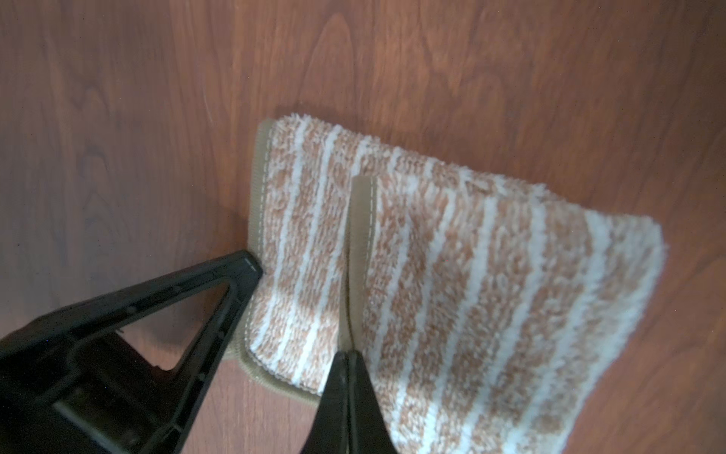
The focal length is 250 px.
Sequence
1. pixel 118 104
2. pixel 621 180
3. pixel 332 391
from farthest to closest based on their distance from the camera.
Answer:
pixel 118 104, pixel 621 180, pixel 332 391

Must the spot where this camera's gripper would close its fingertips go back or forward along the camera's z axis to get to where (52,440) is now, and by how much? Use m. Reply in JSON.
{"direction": "back", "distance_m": 0.023}

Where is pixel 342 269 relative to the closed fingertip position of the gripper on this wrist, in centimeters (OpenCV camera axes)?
(-0.6, -3.2, 1.9)

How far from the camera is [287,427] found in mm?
153

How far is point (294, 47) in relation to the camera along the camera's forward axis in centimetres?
11.2

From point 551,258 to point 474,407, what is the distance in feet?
0.21

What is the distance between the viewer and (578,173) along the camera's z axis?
9.8 centimetres

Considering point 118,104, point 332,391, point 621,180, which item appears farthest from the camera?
point 118,104

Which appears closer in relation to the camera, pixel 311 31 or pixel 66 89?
pixel 311 31

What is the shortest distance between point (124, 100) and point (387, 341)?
178mm

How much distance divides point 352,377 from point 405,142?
8.5 centimetres

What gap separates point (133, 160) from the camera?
14.2 centimetres

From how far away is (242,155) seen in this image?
127 mm

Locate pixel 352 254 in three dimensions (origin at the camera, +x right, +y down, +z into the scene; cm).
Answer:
(0.0, 1.2, 10.8)

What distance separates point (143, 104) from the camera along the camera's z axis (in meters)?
0.13

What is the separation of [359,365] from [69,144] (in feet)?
0.66

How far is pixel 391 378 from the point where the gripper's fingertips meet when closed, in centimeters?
2.9

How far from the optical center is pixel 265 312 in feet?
0.43

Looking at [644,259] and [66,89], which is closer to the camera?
[644,259]

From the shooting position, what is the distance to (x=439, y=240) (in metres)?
0.10

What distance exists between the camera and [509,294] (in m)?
0.09

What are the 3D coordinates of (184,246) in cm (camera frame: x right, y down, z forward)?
(-9.7, 1.2, 14.6)

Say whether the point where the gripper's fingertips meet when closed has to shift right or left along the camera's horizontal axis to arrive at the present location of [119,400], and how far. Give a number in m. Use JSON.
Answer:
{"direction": "left", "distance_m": 0.081}

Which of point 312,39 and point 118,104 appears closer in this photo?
point 312,39

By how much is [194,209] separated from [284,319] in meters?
0.07

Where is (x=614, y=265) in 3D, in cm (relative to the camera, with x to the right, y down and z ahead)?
(9.0, 1.3, 8.8)

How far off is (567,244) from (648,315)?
5.2 cm
